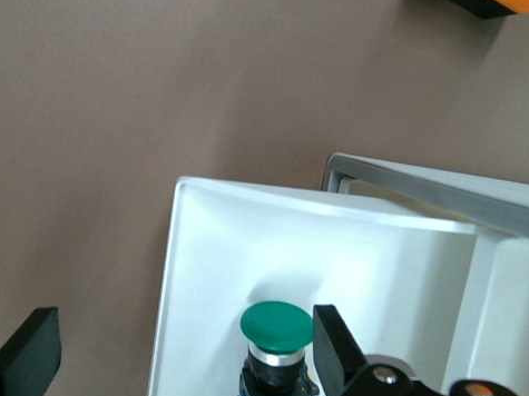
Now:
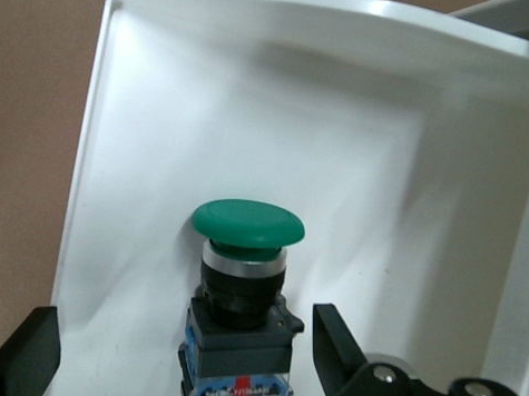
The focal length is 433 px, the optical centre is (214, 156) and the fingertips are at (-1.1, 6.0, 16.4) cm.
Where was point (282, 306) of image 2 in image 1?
[304, 375]
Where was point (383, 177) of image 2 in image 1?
[375, 274]
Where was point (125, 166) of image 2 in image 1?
[194, 286]
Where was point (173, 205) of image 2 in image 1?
[227, 308]
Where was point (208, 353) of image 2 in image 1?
out of view
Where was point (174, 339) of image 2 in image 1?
[231, 394]
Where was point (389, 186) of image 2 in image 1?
[379, 280]
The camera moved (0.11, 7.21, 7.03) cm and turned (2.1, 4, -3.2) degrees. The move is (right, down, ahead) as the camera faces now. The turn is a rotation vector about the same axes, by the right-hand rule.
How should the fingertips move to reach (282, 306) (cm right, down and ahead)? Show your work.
Same point in image 1: (304, 375)
Lens distortion: small
Without the rotation = (304, 375) rotated by (-2.1, -4, 3.2) degrees = (261, 397)
Parallax in y = 397 − 306 = 91 px
Pixels from centre = 397 − 156 = 241 px
Depth = (focal length × move down − pixels from centre × move ahead) / parallax = (433 × 7.21 − 241 × 7.03) / 91 = (3121.93 − 1694.23) / 91 = 1427.7 / 91 = 15.7 cm
Right of the camera = (x − centre x) × depth / focal length = (282 − 214) × 15.7 / 433 = 2.5 cm
Down from the camera = (y − centre y) × depth / focal length = (306 − 156) × 15.7 / 433 = 5.4 cm
From the fingertips = (right, down, depth) − fingertips = (2.5, 5.4, 15.7) − (-1.1, 6.0, 16.4) = (3.6, -0.6, -0.7) cm
Would the fingertips close on that exact spot? maybe
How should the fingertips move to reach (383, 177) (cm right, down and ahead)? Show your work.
Same point in image 1: (375, 274)
Lens distortion: small
Without the rotation = (375, 274) rotated by (-2.1, -4, 3.2) degrees = (336, 296)
Parallax in y = 296 − 177 = 119 px
Pixels from centre = 296 − 156 = 140 px
Depth = (focal length × move down − pixels from centre × move ahead) / parallax = (433 × 7.21 − 140 × 7.03) / 119 = (3121.93 − 984.2) / 119 = 2137.73 / 119 = 18.0 cm
Right of the camera = (x − centre x) × depth / focal length = (383 − 214) × 18.0 / 433 = 7.0 cm
Down from the camera = (y − centre y) × depth / focal length = (177 − 156) × 18.0 / 433 = 0.9 cm
From the fingertips = (right, down, depth) − fingertips = (7.0, 0.9, 18.0) − (-1.1, 6.0, 16.4) = (8.1, -5.1, 1.6) cm
Would the fingertips close on that exact spot? no
